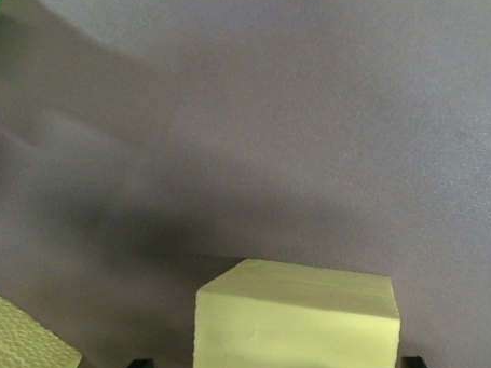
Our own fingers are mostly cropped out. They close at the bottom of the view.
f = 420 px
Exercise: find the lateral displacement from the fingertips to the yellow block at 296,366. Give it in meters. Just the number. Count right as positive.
+0.007
